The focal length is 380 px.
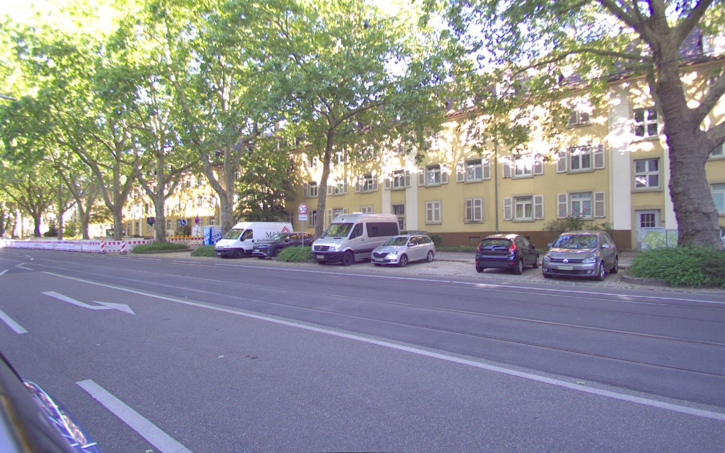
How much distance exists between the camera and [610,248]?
42.5 ft

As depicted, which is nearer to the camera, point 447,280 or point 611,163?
point 447,280

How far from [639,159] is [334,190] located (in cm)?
2405

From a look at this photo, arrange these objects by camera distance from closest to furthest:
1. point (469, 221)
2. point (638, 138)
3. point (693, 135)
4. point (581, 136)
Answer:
point (693, 135) < point (638, 138) < point (581, 136) < point (469, 221)

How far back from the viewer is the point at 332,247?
1802 cm

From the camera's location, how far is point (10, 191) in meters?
63.5

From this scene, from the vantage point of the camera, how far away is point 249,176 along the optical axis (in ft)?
122

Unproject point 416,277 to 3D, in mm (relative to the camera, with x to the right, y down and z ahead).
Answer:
(2061, 1767, 13101)

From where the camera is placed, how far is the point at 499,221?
26.9m

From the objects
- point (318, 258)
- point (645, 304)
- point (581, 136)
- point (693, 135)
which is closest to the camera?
point (645, 304)

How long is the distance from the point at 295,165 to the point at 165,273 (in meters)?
27.0

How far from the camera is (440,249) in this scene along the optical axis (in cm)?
2574

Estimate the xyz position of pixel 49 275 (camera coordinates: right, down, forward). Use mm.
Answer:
(-12047, 1903, 14762)

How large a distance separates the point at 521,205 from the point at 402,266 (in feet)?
44.0

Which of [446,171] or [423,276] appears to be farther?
[446,171]

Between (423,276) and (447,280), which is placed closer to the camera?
(447,280)

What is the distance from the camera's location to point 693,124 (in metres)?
11.7

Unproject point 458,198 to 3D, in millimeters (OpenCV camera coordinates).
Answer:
(7812, -1968, 28884)

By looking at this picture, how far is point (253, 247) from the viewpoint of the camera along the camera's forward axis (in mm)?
22809

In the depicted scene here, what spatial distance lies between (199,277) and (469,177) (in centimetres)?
2166

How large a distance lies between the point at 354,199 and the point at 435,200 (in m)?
8.24

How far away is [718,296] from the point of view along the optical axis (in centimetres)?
835

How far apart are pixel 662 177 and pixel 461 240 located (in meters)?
12.4
